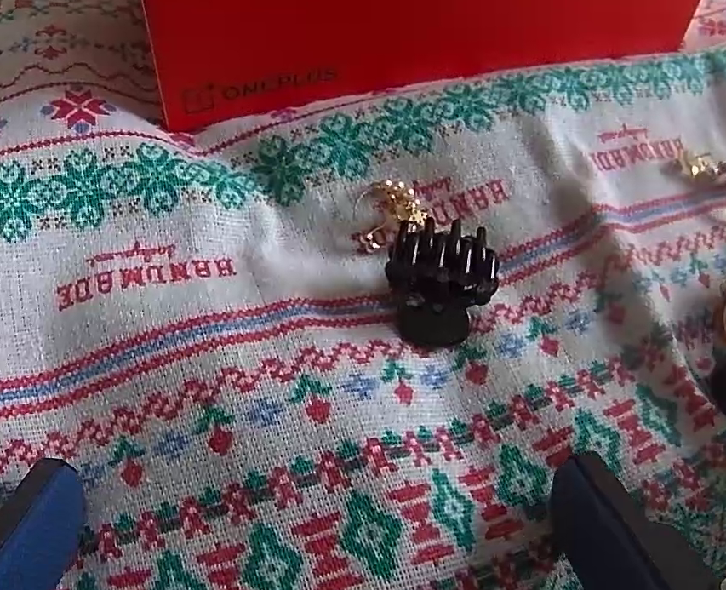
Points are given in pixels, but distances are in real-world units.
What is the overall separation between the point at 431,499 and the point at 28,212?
107 millimetres

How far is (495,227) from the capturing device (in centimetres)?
15.1

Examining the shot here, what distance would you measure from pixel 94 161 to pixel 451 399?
9.7cm

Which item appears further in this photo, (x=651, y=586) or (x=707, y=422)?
(x=707, y=422)

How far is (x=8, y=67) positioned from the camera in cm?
14.3

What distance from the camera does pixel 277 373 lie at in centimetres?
12.2

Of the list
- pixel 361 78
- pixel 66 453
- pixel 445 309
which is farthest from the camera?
pixel 361 78

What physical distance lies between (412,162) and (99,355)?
8.9 cm

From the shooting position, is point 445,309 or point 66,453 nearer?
point 66,453

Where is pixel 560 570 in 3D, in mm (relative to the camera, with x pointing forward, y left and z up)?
(107, -38, -52)

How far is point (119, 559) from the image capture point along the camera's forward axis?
0.100 m

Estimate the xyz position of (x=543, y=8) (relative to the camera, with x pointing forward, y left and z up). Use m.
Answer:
(0.160, -0.053, 0.081)

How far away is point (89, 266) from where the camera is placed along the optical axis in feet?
0.416

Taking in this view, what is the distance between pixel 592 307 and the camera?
0.140 meters

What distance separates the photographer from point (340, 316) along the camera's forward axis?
0.438 feet

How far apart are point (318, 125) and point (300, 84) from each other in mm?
13

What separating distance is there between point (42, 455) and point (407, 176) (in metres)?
0.107

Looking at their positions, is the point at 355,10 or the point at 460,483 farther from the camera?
the point at 355,10

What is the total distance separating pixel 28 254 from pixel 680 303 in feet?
0.510

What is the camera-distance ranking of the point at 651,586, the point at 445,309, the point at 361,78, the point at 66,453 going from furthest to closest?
the point at 361,78
the point at 445,309
the point at 66,453
the point at 651,586

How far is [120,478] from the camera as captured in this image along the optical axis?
0.355ft

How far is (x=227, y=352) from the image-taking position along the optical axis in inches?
4.83

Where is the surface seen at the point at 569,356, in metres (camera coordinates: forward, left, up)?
(0.134, -0.046, -0.014)
